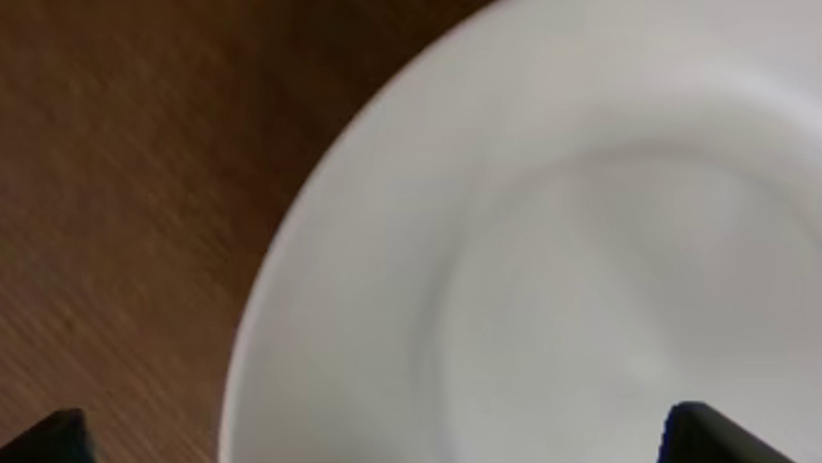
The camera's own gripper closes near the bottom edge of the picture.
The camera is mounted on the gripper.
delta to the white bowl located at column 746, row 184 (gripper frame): 9.1 centimeters to the right / 2.2 centimeters down / 11.0 centimeters forward
